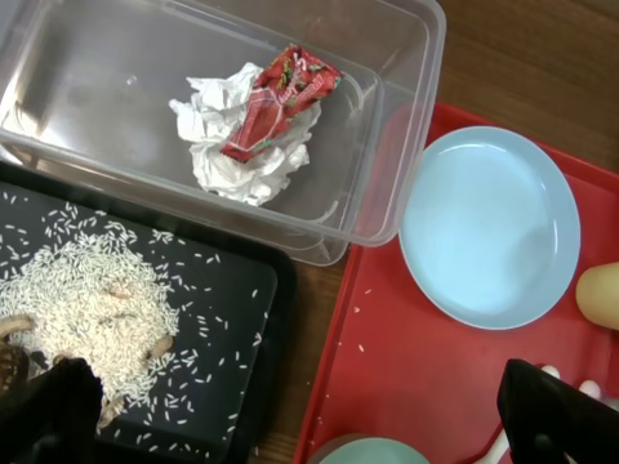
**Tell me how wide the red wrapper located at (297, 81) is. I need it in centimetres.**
4 centimetres.

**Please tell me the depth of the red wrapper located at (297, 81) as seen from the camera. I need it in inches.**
14 inches.

